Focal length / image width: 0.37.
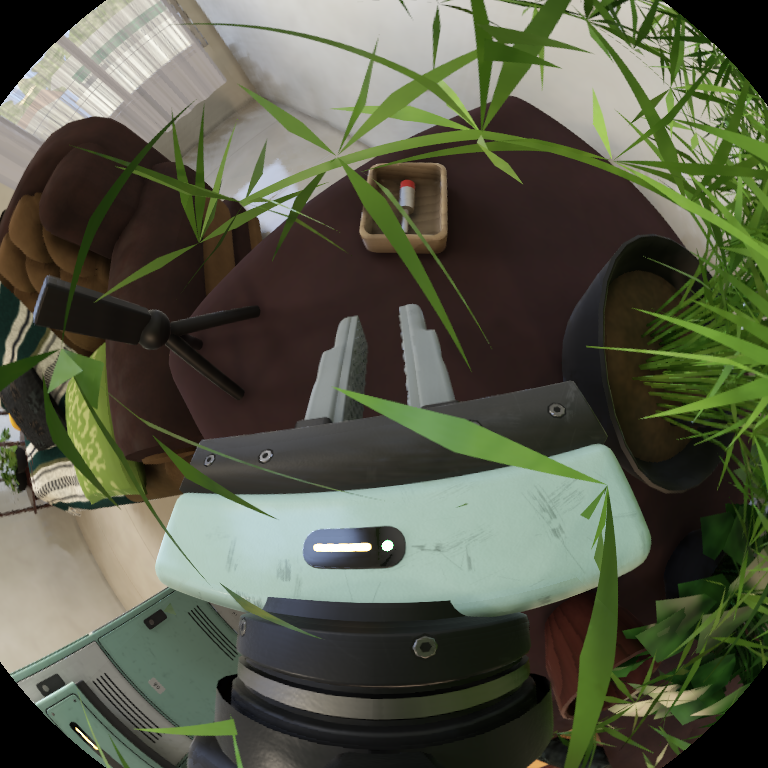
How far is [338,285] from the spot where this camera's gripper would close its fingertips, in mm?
109

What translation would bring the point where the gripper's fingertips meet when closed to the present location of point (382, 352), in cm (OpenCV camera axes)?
(-0.1, 0.5, 7.7)

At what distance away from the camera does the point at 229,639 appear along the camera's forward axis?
0.397m

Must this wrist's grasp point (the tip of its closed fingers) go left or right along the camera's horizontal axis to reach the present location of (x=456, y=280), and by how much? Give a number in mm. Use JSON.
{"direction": "right", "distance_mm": 60}

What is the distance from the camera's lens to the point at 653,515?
0.176m

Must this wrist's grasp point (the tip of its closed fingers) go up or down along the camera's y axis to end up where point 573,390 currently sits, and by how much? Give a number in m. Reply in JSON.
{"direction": "down", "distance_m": 0.032}

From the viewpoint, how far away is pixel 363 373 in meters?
0.131

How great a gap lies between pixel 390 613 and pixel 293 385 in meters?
0.221

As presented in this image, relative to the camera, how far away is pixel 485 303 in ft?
0.708

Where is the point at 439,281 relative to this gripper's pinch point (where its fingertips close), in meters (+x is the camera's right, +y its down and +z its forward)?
(0.046, -0.054, 0.073)

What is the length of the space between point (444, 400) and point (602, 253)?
26.1cm

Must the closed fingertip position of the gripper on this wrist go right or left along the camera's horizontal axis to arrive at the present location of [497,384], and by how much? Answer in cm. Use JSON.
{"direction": "right", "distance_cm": 8.9}

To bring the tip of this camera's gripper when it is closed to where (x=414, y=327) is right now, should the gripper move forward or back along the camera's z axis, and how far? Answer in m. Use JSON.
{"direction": "back", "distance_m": 0.028}

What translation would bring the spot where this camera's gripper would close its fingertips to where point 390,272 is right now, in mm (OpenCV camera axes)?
(6, -64, 79)

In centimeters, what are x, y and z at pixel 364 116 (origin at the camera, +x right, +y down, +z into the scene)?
(-7.7, -105.8, 77.7)

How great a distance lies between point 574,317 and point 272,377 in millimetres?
241

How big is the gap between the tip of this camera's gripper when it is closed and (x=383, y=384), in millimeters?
81

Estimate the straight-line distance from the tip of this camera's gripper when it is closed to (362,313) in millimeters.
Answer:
87

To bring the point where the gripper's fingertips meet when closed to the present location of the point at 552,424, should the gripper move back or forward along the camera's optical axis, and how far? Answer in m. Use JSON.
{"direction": "back", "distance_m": 0.095}

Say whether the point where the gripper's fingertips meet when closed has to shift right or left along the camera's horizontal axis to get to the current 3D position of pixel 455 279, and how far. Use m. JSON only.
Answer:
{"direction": "right", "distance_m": 0.060}
